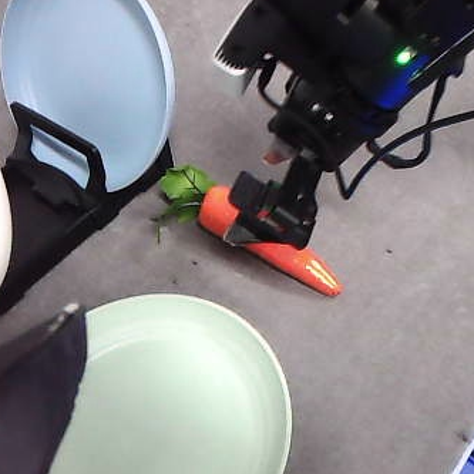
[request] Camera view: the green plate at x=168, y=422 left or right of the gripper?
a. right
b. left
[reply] b.
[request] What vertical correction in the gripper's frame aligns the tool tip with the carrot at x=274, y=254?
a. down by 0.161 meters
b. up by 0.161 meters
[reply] a.
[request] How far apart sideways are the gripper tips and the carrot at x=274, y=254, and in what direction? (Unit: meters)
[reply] Left by 0.014 meters.
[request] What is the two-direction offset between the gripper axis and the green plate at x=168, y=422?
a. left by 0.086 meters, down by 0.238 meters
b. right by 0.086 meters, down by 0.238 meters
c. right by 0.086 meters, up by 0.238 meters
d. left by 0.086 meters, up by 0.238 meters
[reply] a.
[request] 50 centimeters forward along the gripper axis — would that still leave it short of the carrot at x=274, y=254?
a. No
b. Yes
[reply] a.
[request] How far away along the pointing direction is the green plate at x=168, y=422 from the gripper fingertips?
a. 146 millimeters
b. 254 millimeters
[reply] b.
